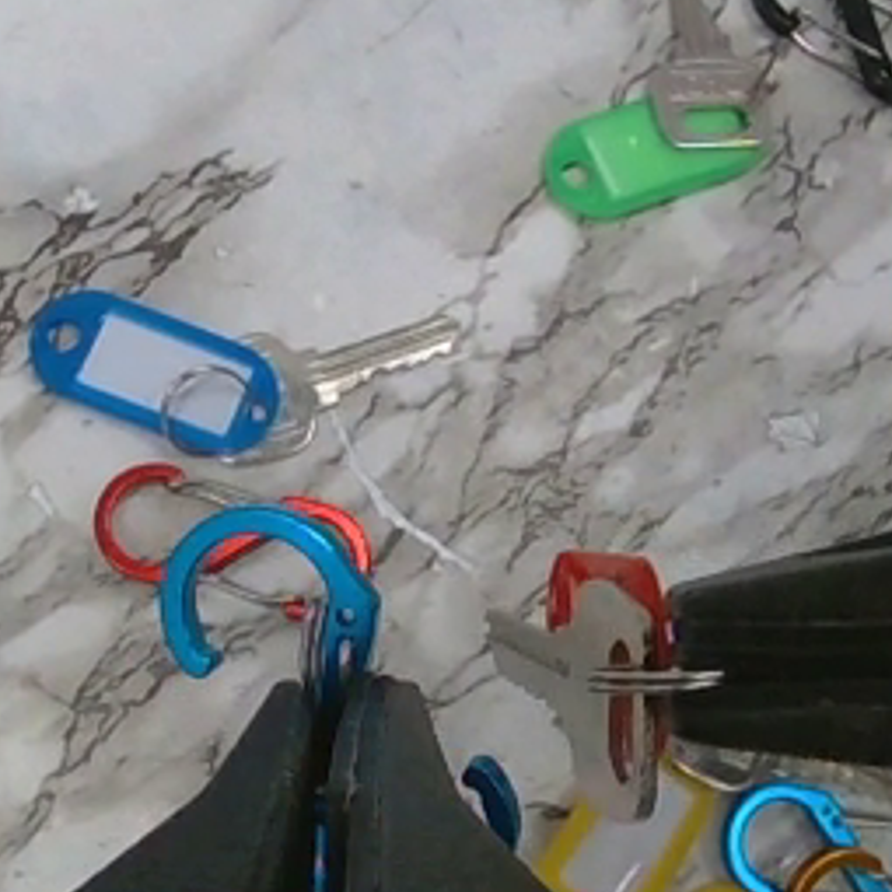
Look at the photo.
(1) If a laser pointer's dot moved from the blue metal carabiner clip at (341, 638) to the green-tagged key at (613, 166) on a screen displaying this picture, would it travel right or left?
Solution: right
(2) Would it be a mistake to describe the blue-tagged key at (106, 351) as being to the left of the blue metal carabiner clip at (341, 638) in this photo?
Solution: no
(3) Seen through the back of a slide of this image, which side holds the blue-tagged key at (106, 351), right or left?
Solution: right
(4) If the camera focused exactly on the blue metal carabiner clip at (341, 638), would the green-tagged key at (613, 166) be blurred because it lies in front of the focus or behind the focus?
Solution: behind the focus
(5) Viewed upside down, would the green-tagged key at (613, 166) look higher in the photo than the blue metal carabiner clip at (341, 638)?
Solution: no
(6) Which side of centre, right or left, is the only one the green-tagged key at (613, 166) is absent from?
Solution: left
